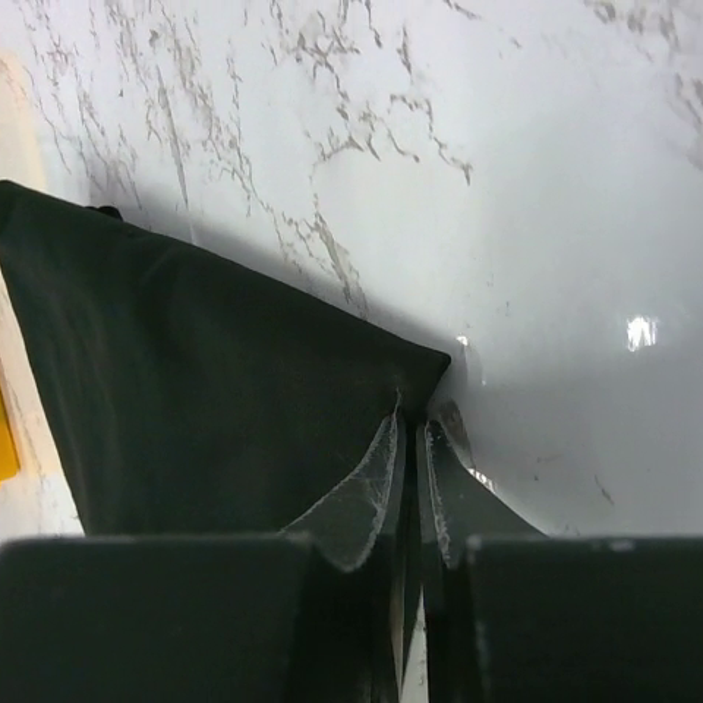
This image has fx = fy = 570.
The black cloth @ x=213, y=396, relative to the gripper: left side or right side?

left

Forward gap along the gripper's axis between gripper tips and the black cloth? Give it in centimeters.

3.8 centimeters

